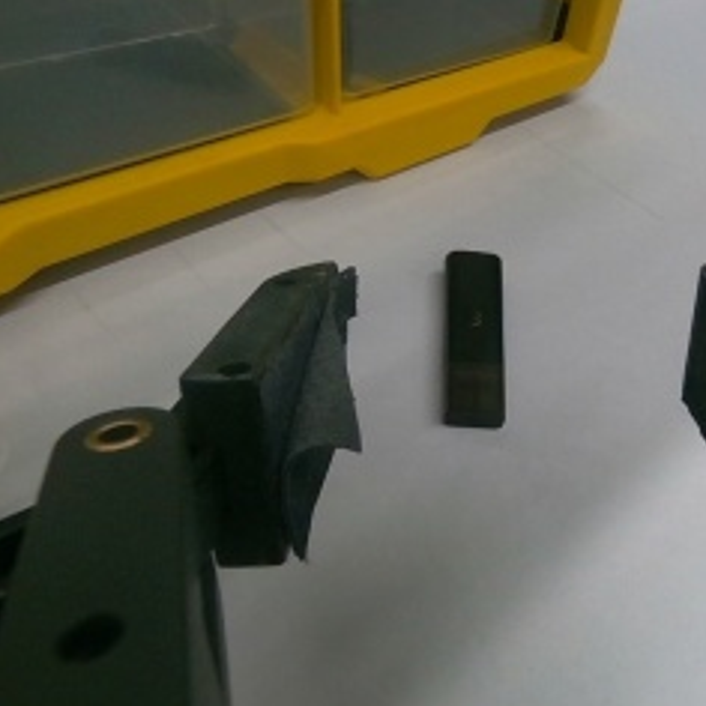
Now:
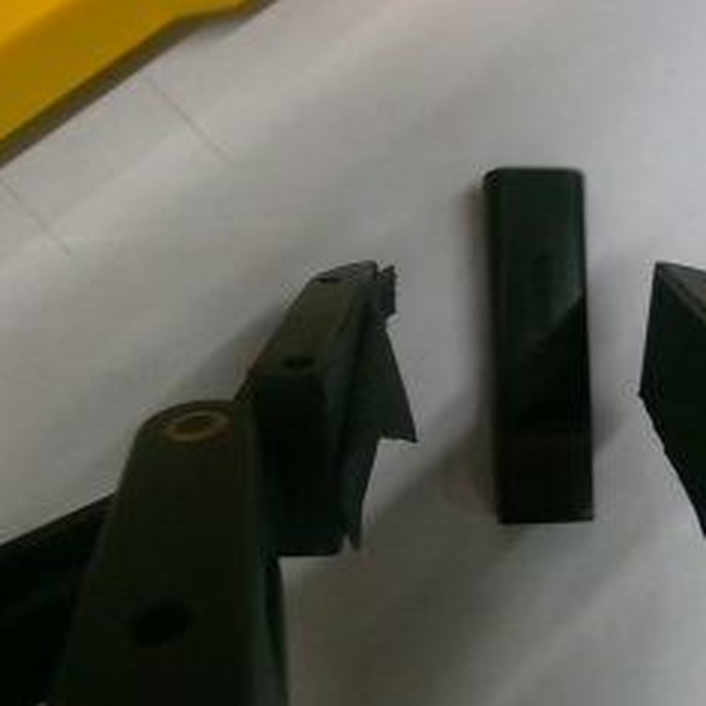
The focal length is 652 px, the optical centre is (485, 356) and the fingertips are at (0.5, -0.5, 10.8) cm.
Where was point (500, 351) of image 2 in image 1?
[451, 366]
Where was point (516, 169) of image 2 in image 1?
[464, 255]
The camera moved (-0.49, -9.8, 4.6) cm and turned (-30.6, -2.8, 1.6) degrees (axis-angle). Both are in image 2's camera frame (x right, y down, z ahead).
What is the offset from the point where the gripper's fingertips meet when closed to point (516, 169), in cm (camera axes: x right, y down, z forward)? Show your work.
Match in image 1: (464, 255)
Lens distortion: small
Corrected for the turn = (464, 255) rotated by (30.6, 2.8, -1.6) degrees = (486, -179)
Parallax in y = -179 - 169 = -348 px
Pixels from centre = -179 - 356 = -535 px
Depth = (focal length * move down - pixels from centre * move ahead) / parallax = (652 * (-9.8) - (-535) * 4.6) / (-348) = (-6389.6 - (-2461)) / (-348) = -3928.6 / (-348) = 11.3 cm
Right of the camera = (x - centre x) * depth / focal length = (516 - 485) * 11.3 / 652 = 0.5 cm
Down from the camera = (y - centre y) * depth / focal length = (169 - 356) * 11.3 / 652 = -3.2 cm
From the fingertips = (right, down, depth) - fingertips = (0.5, -3.2, 11.3) - (0.5, -0.5, 10.8) = (0.0, -2.7, 0.5) cm
Between the fingers? no
